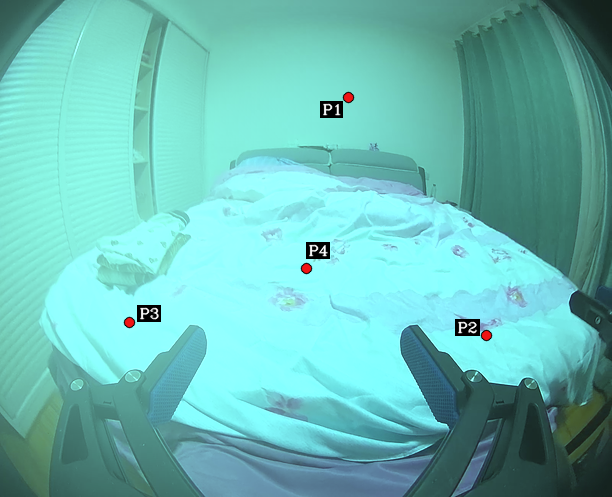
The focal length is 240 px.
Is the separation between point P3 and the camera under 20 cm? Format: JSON {"answer": false}
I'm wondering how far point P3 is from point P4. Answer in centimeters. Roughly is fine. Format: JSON {"answer_cm": 40}
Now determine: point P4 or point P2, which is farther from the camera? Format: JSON {"answer": "point P4"}
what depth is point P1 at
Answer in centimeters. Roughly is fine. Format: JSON {"answer_cm": 202}
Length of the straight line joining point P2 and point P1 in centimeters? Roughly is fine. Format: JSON {"answer_cm": 252}
